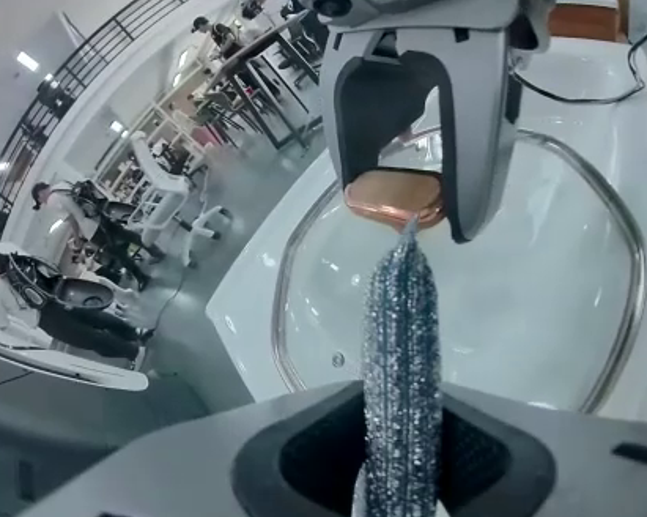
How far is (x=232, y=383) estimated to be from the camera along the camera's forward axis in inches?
40.29

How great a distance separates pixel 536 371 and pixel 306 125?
7.253 ft

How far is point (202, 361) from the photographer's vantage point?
1.242 meters

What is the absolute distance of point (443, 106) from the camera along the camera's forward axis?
7.6 cm

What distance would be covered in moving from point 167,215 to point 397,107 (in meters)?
1.893

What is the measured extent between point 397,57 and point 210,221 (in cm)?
235.5

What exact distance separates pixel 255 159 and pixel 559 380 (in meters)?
2.642

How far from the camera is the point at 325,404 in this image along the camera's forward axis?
7.9 cm

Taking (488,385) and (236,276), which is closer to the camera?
(488,385)

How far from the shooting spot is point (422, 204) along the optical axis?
0.345 feet

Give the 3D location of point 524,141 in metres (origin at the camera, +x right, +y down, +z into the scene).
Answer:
(0.197, -0.124, 0.167)

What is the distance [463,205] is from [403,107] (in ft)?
0.344

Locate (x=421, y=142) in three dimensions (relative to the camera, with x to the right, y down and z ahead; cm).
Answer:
(11.2, -14.3, 25.1)

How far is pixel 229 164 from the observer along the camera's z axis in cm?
279.6

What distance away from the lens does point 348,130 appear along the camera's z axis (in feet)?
0.461

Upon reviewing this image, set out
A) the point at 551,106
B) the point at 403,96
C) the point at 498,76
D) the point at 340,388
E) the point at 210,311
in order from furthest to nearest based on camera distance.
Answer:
the point at 210,311 → the point at 551,106 → the point at 403,96 → the point at 340,388 → the point at 498,76

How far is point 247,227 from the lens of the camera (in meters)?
1.694

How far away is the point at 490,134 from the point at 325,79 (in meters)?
0.107

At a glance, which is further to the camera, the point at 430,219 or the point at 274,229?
the point at 274,229

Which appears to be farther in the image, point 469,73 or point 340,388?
point 340,388

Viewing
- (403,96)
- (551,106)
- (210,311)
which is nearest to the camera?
(403,96)

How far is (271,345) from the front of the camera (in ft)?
0.717

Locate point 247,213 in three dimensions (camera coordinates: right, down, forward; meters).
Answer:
(-0.579, -0.336, 1.806)
